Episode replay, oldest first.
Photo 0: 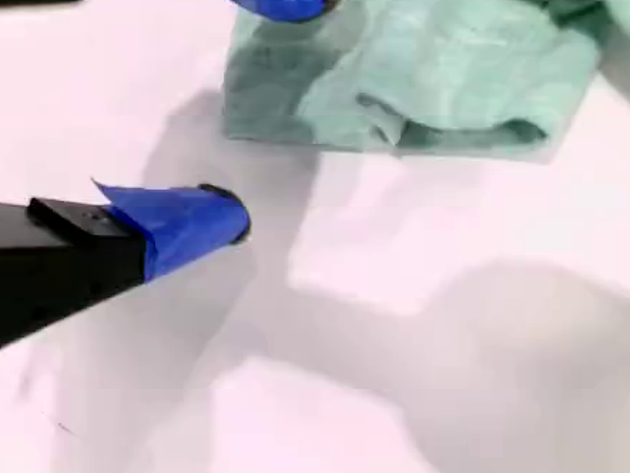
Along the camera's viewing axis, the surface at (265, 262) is 92 mm out.
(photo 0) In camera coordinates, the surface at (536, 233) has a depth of 73 mm.
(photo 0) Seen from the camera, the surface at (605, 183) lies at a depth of 69 mm.
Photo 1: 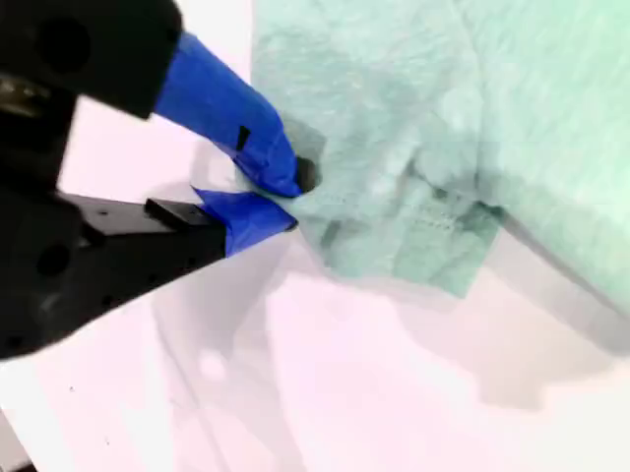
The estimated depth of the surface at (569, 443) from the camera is 72 mm.
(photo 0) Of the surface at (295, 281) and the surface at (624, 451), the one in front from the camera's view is the surface at (624, 451).
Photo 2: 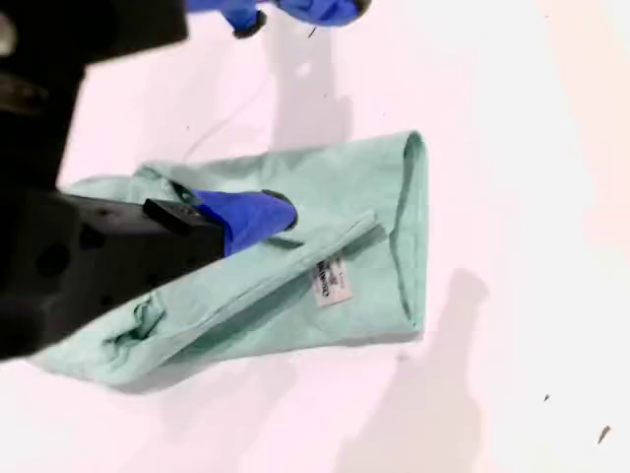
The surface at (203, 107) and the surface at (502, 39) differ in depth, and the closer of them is the surface at (502, 39).
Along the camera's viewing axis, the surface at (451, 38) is 164 mm out.
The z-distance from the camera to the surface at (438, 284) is 154 mm.
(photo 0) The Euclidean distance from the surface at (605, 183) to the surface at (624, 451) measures 32 mm.
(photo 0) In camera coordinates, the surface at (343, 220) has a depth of 86 mm.
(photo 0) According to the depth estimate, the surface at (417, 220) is 81 mm from the camera.
